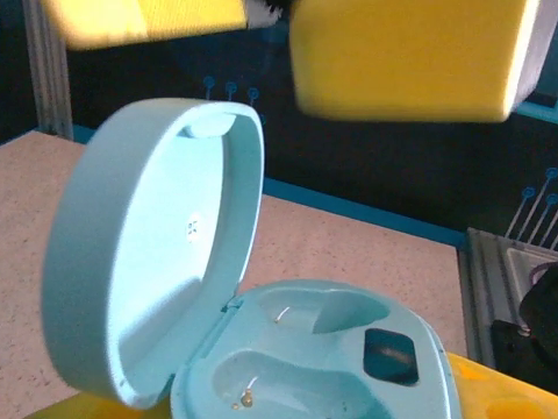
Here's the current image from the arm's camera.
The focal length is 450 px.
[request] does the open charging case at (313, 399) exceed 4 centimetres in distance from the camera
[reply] Yes
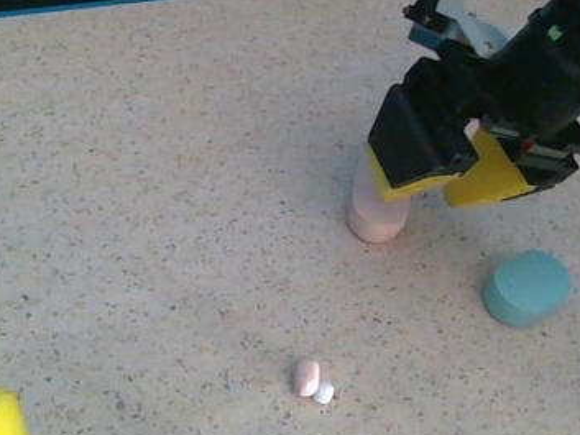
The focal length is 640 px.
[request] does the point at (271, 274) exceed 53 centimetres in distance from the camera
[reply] No
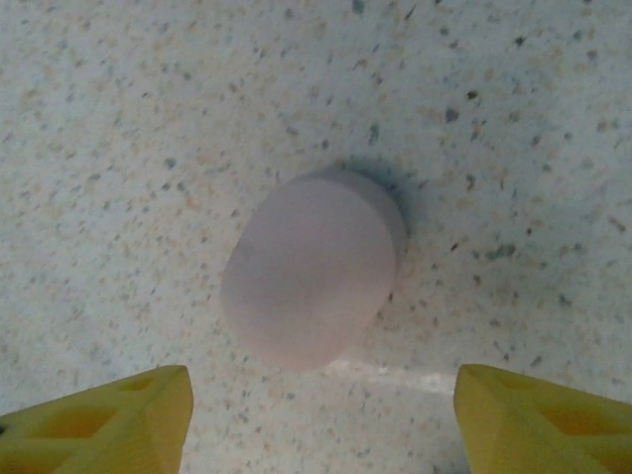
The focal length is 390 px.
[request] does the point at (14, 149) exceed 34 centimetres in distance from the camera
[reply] No
